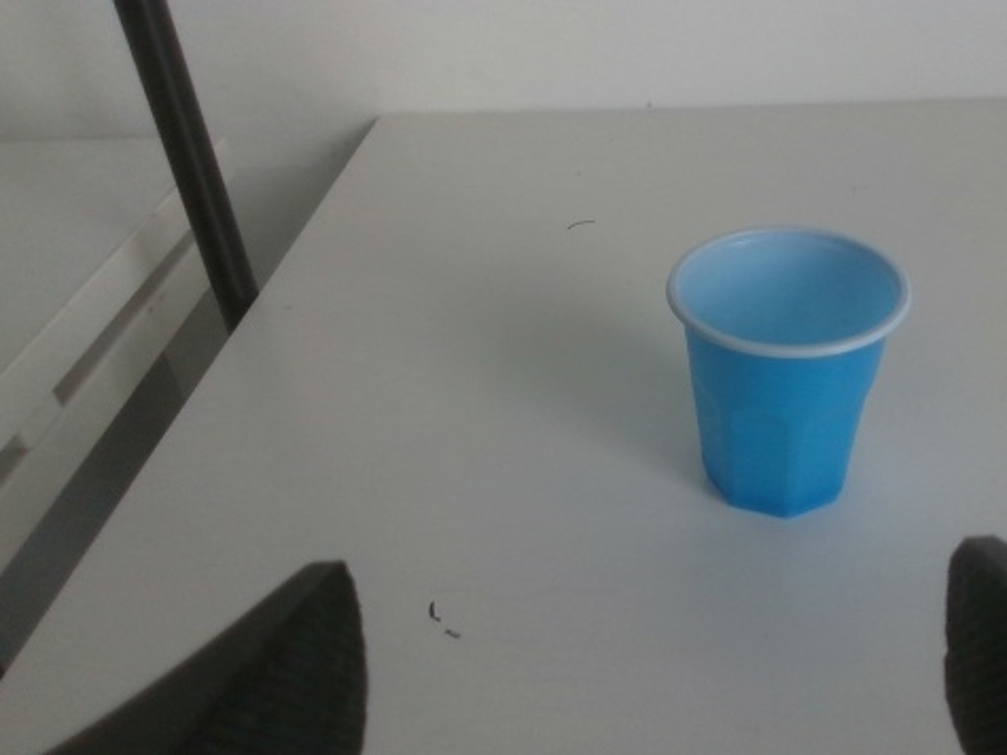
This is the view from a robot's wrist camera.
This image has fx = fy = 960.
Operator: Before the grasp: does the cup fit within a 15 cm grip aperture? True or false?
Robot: True.
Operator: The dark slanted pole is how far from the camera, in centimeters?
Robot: About 42.5 cm.
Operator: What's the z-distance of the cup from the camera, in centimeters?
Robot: About 28.2 cm.
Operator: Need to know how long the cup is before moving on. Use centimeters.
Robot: About 9.4 cm.
